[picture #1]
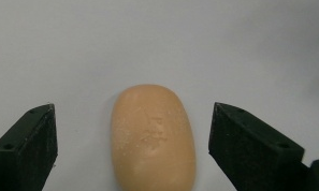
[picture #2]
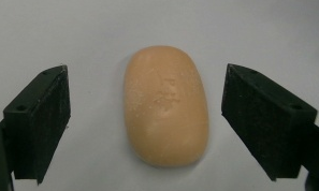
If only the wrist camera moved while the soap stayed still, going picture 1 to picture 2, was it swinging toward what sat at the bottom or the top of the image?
the bottom
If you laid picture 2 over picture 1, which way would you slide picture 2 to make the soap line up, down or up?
down
